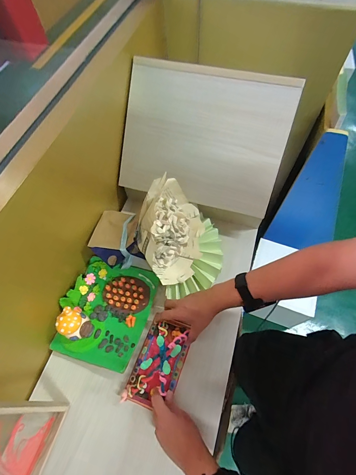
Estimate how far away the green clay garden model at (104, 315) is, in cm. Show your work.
Edges: (117, 266), (87, 363)
Real span ≈ 23.9 cm
Span in pixels = √((117 - 87)² + (363 - 266)²) = 102 px
Focal length ≈ 260 px
Distance = focal length × real span / span in pixels = 260 × 23.9 / 102 = 60.9 cm
